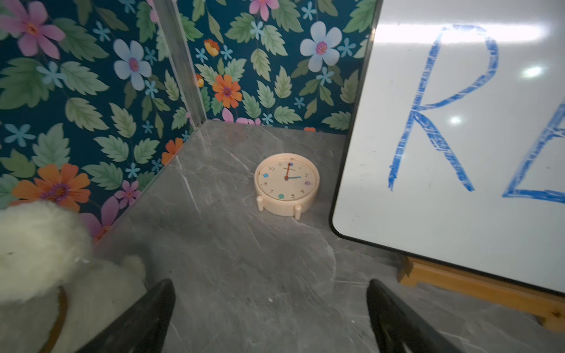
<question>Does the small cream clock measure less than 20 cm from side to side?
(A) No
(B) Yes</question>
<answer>(B)</answer>
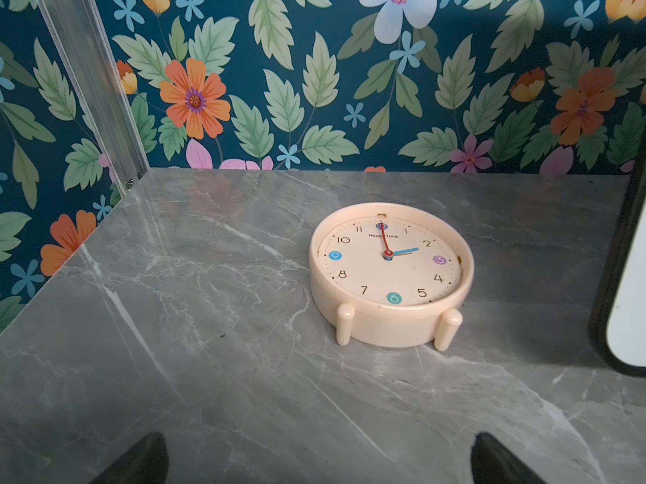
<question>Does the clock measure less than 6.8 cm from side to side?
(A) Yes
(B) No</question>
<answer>(B)</answer>
